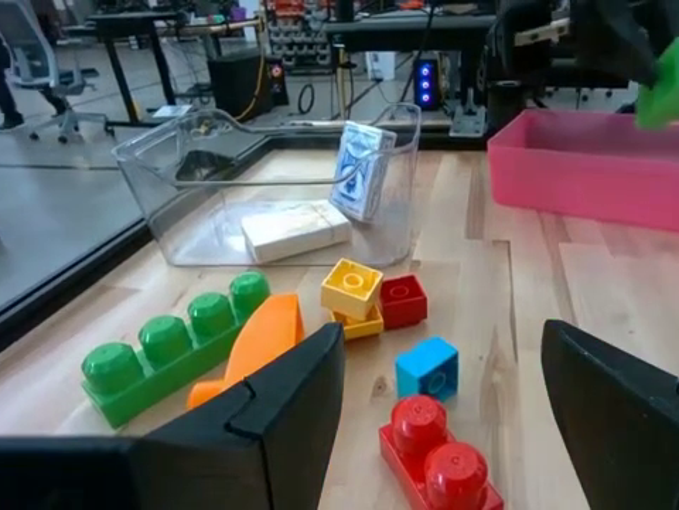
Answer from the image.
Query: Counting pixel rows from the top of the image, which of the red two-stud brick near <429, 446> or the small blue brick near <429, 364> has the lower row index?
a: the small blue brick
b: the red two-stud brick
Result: a
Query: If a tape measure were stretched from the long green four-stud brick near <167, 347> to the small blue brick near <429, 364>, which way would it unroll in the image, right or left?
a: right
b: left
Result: a
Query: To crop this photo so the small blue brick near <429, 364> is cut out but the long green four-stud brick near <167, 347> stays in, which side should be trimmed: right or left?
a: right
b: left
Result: a
